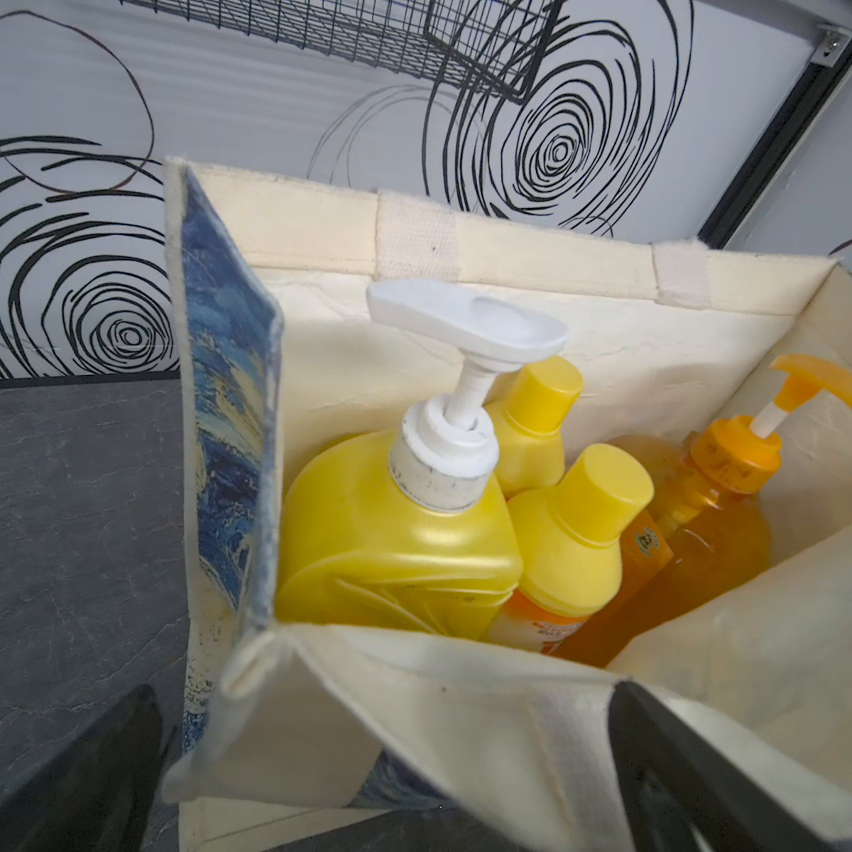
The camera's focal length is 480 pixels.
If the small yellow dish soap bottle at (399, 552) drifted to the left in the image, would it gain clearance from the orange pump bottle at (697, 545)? yes
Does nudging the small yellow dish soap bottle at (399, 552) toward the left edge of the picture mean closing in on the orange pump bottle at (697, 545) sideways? no
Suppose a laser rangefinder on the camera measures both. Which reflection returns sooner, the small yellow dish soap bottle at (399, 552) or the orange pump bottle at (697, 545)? the small yellow dish soap bottle
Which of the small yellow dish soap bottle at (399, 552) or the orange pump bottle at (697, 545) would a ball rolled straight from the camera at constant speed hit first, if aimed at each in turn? the small yellow dish soap bottle
